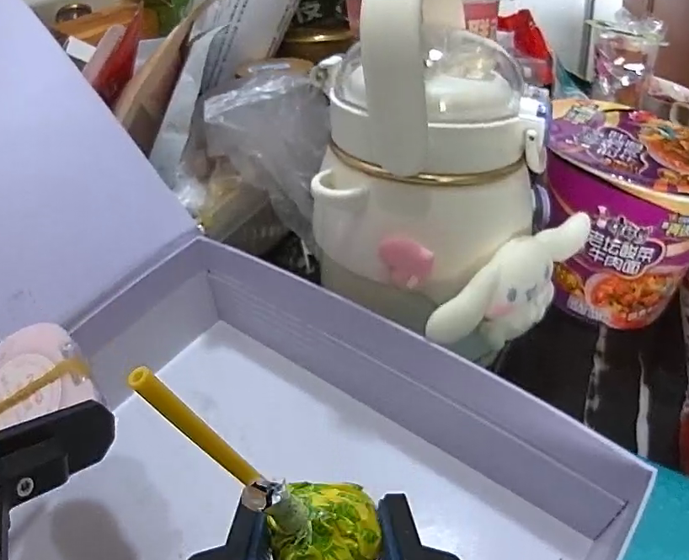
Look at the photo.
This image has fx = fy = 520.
Say whether the spot at pixel (542, 248) sits closer to the lens than the spot at pixel (226, 375) does. True or false? true
distance from the spot at pixel (374, 216) to the spot at pixel (181, 346)? I'd say 5.1 inches.
Figure out the depth difference between the spot at pixel (181, 346) and the closer spot at pixel (374, 216) By about 2.6 inches.
